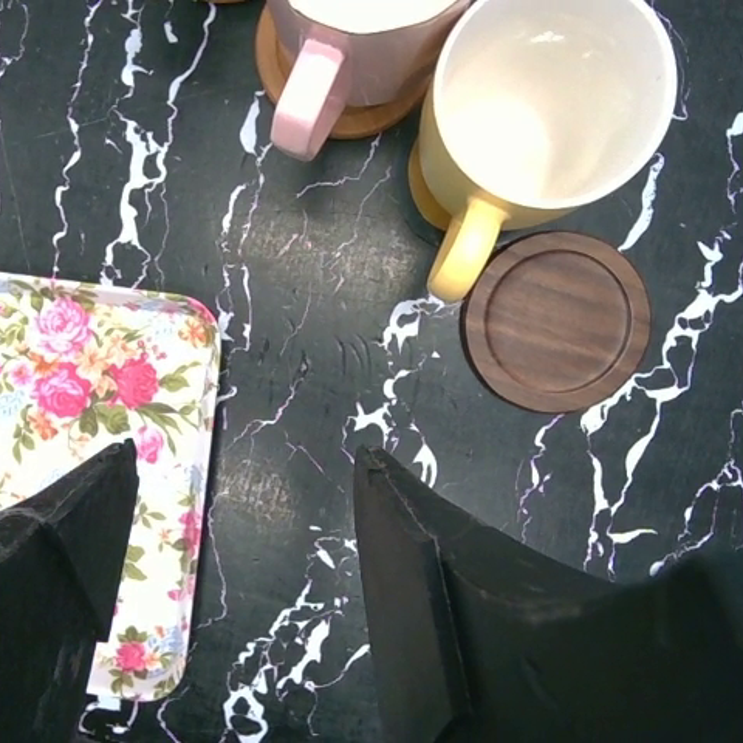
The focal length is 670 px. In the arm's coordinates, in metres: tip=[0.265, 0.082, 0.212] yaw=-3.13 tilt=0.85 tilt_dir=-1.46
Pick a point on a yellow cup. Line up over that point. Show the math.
Yellow cup: pixel (550, 104)
Where the gripper would land: (299, 399)
Gap right in the image: about 0.116 m
Gap up in the image: about 0.133 m
Image right, in the arm's axes = (cos(yaw), sin(yaw)) = (cos(-3.13), sin(-3.13)) = (-1.000, -0.012)
Image up, in the arm's axes = (-sin(yaw), cos(yaw)) = (0.012, -1.000)
Move = gap right * image right + gap up * image up = 0.116 * (-1.000, -0.012) + 0.133 * (0.012, -1.000) = (-0.114, -0.134) m
Goal = tip + move = (0.265, 0.082) + (-0.114, -0.134) = (0.151, -0.052) m
Distance to move = sqrt((-0.114)^2 + (-0.134)^2) = 0.176 m
Lined up already (within 0.02 m)? 0.176 >= 0.02, so no
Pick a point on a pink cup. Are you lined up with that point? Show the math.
Pink cup: pixel (358, 65)
Where the gripper would land: (299, 399)
Gap right in the image: about 0.029 m
Gap up in the image: about 0.129 m
Image right, in the arm's axes = (cos(yaw), sin(yaw)) = (cos(-3.13), sin(-3.13)) = (-1.000, -0.012)
Image up, in the arm's axes = (-sin(yaw), cos(yaw)) = (0.012, -1.000)
Move = gap right * image right + gap up * image up = 0.029 * (-1.000, -0.012) + 0.129 * (0.012, -1.000) = (-0.027, -0.129) m
Goal = tip + move = (0.265, 0.082) + (-0.027, -0.129) = (0.238, -0.047) m
Distance to move = sqrt((-0.027)^2 + (-0.129)^2) = 0.132 m
Lined up (within 0.02 m)? 0.132 >= 0.02, so no
